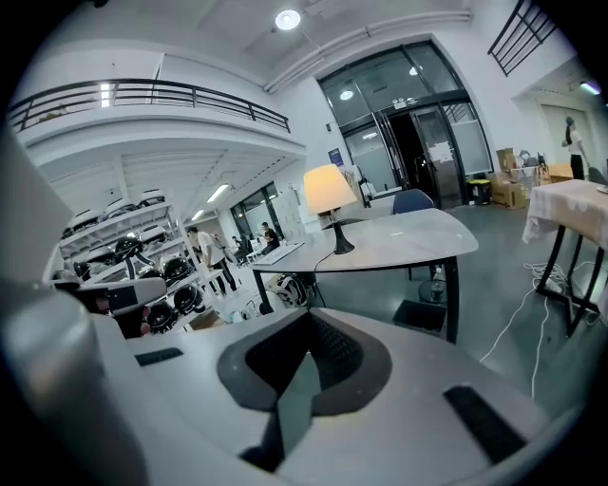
**Where along the depth axis is the lamp at (329,191), counting from the camera? Measure in meters. Roughly is fine.**
approximately 0.5 metres

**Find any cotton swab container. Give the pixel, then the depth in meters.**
not found

